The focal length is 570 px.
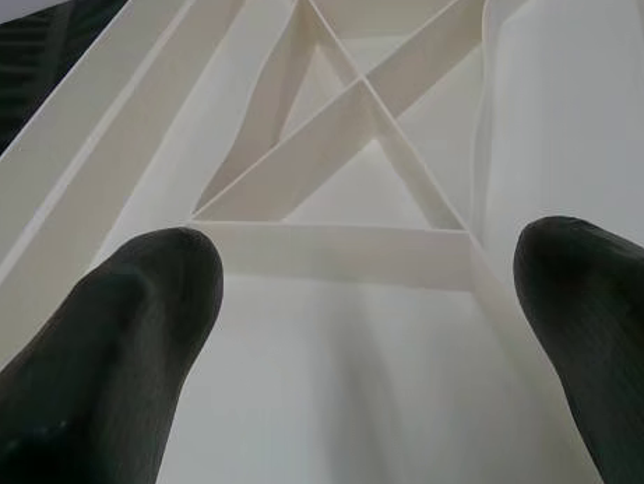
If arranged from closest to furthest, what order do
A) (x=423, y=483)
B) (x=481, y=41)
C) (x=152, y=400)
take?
1. (x=152, y=400)
2. (x=423, y=483)
3. (x=481, y=41)

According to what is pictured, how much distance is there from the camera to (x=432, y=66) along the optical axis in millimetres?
256

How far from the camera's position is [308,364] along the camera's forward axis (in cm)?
18.4

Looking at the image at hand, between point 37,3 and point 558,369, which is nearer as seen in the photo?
point 558,369

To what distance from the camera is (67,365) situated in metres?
0.06

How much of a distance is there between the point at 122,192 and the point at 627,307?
22.7 cm

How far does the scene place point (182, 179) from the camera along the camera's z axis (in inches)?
9.97

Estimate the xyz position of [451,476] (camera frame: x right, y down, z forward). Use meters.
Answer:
(0.033, 0.060, 0.150)

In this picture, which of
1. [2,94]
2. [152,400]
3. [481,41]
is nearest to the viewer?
[152,400]

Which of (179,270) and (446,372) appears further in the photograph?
(446,372)

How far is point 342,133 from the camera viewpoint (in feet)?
0.80

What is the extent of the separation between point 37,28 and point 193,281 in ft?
1.62

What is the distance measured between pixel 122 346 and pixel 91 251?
0.629 feet

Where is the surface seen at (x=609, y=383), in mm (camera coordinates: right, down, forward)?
(37, 18, 75)

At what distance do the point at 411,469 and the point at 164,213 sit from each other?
0.15 m

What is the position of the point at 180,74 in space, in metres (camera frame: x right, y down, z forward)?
(-0.075, -0.089, 0.297)

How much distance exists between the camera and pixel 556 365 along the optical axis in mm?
92

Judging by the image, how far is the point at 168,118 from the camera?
0.28 meters

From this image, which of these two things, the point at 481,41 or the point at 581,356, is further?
the point at 481,41

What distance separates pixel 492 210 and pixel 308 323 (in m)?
0.08

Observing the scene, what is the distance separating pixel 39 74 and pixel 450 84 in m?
0.34

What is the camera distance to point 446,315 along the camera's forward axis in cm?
18.4

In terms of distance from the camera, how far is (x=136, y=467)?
7.0 centimetres
